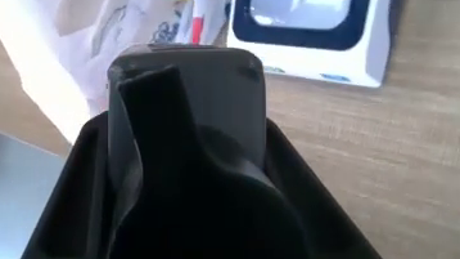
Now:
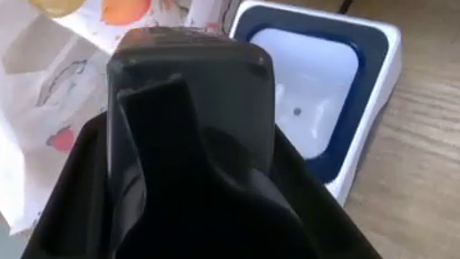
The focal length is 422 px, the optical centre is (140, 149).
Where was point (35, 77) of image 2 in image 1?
[85, 33]
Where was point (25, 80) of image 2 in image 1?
[77, 38]
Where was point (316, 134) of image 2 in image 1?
[336, 2]
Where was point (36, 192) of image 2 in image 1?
hidden
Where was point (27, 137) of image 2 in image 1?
[87, 86]
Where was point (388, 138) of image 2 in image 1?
out of view
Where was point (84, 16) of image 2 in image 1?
out of view
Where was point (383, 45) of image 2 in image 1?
out of view
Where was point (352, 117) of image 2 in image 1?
out of view
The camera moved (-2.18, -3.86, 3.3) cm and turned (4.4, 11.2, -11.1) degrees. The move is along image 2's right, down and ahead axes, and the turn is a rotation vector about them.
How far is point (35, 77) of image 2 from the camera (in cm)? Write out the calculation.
Same point in image 1: (85, 33)
Lens distortion: small
With the camera's turn undone = (85, 33) rotated by (-4.4, -11.2, 11.1) degrees = (22, 47)
Disparity in y = 47 - 77 = -30 px
Pixels from centre = 47 - 149 = -102 px
Depth = (focal length · move down - pixels from centre · move ahead) / disparity = (422 · (-3.86) - (-102) · 3.3) / (-30) = (-1628.92 - (-336.6)) / (-30) = -1292.32 / (-30) = 43.1 cm
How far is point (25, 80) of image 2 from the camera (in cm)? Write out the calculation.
Same point in image 1: (77, 38)
Lens distortion: small
With the camera's turn undone = (77, 38) rotated by (-4.4, -11.2, 11.1) degrees = (12, 49)
Disparity in y = 49 - 80 = -31 px
Pixels from centre = 49 - 149 = -100 px
Depth = (focal length · move down - pixels from centre · move ahead) / disparity = (422 · (-3.86) - (-100) · 3.3) / (-31) = (-1628.92 - (-330)) / (-31) = -1298.92 / (-31) = 41.9 cm
